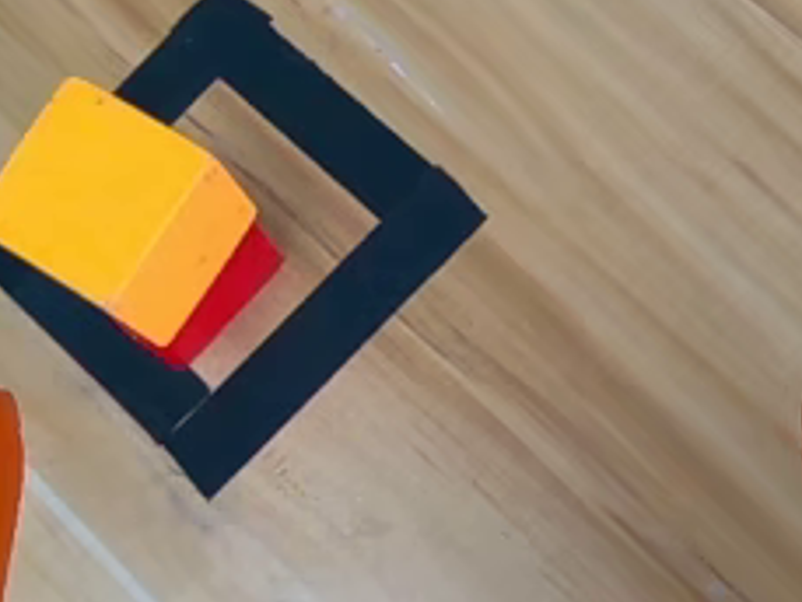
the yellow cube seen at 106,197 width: 0.051 metres
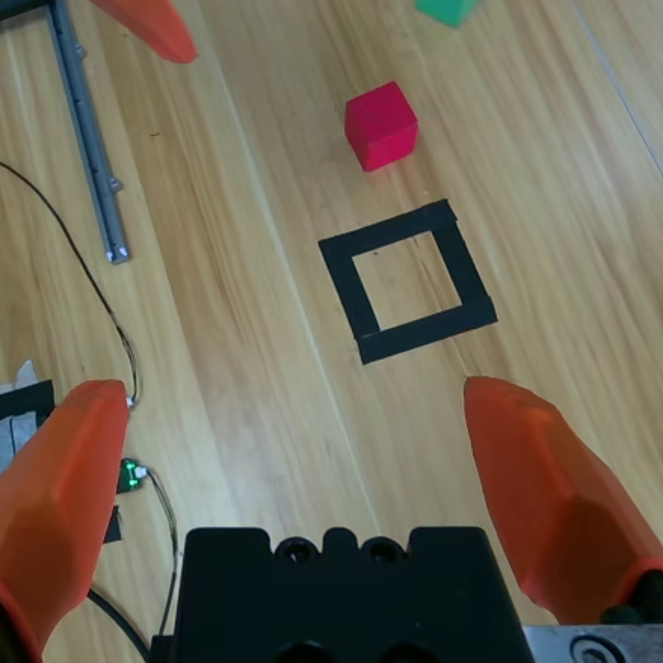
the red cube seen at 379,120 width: 0.050 metres
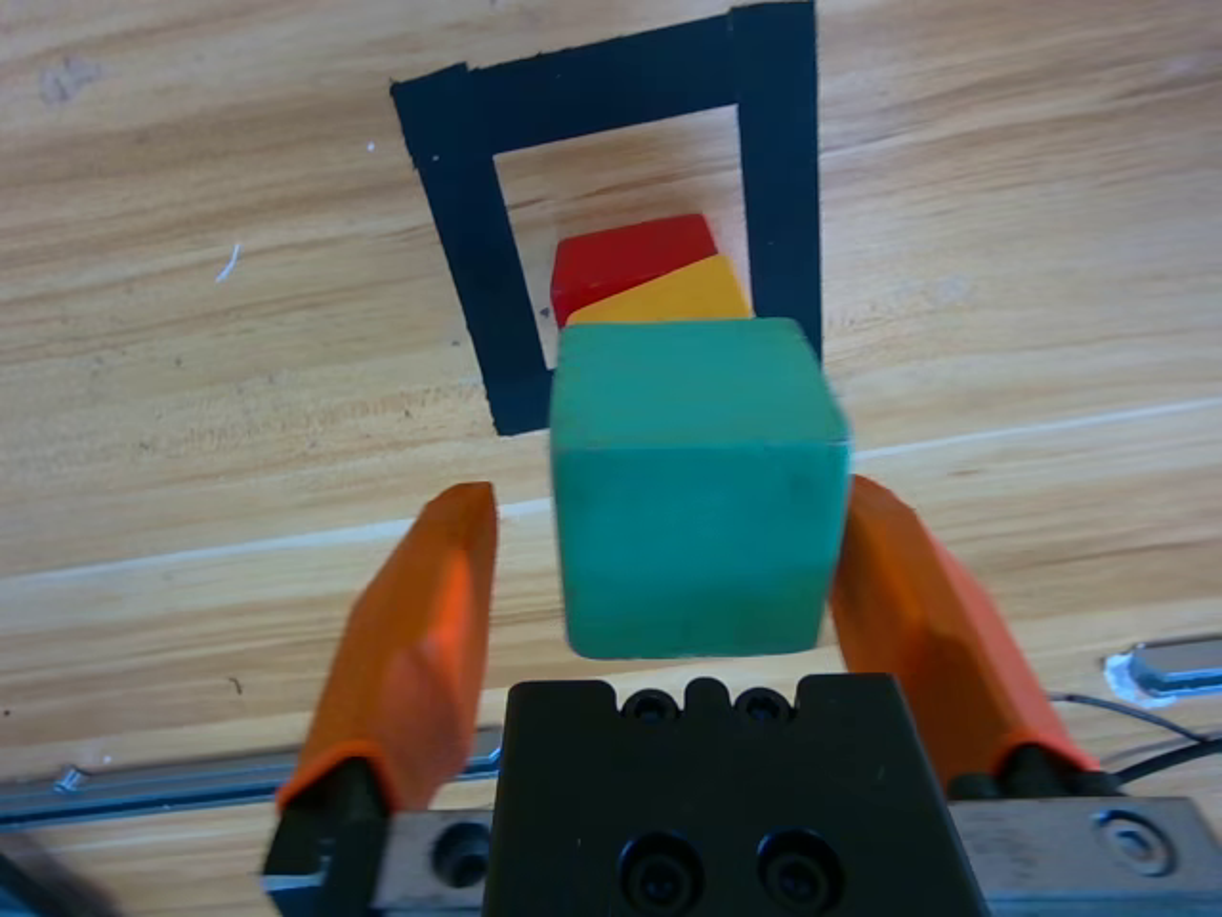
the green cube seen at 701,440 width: 0.039 metres
